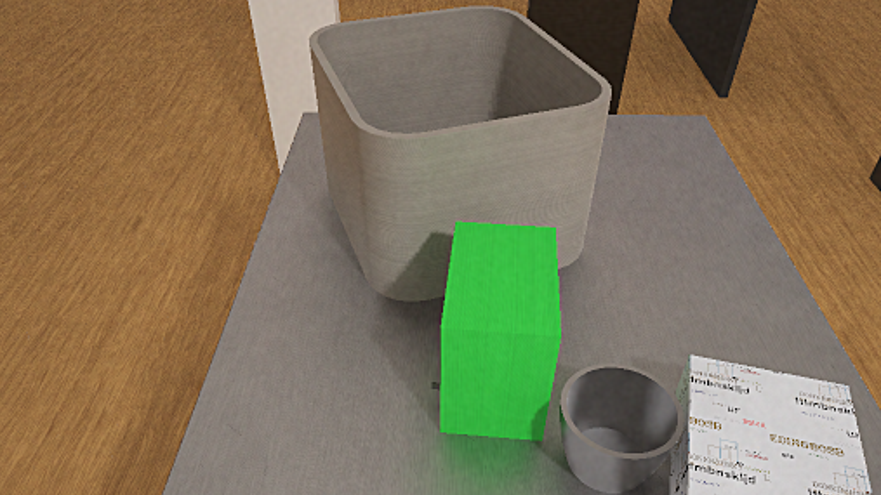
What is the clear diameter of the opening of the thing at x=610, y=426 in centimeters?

6.9 centimeters

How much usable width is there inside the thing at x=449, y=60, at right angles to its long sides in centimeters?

19.9 centimeters

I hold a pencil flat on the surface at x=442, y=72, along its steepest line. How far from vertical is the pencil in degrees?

0°

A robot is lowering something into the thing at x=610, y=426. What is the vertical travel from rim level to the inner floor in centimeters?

5.3 centimeters

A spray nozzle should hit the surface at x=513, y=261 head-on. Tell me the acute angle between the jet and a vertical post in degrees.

0°

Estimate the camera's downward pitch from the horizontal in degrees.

37°

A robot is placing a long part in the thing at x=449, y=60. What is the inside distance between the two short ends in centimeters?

22.9 centimeters

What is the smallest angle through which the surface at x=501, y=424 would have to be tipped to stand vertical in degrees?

0°

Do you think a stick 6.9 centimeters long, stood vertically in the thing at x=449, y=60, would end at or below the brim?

yes

